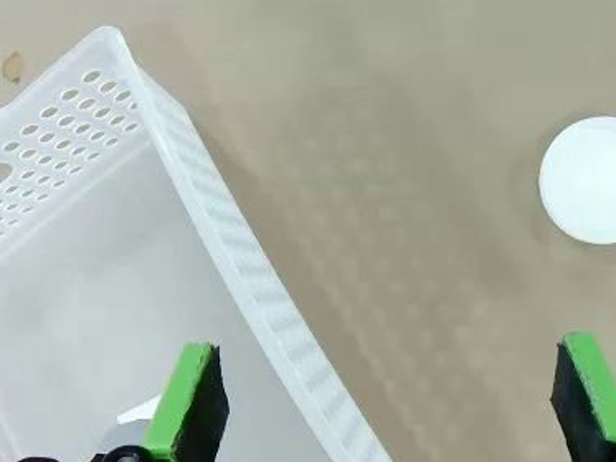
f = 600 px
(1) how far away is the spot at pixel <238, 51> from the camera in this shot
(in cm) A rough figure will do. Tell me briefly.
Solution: Estimated at 27 centimeters.
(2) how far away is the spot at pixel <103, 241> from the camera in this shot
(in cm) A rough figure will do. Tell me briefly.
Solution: Estimated at 29 centimeters.
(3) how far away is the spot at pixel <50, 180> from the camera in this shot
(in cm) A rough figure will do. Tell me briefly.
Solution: Estimated at 27 centimeters.
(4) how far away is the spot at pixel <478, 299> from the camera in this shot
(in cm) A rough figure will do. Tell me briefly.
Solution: Estimated at 24 centimeters.
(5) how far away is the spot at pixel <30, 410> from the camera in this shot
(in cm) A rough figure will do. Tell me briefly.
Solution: Estimated at 29 centimeters.
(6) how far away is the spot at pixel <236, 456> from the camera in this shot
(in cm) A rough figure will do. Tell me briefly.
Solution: Estimated at 26 centimeters.
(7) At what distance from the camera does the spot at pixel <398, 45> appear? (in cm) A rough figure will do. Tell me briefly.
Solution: The depth is 26 centimeters.
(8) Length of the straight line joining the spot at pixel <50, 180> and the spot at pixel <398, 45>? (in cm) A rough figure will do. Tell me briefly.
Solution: 18 centimeters
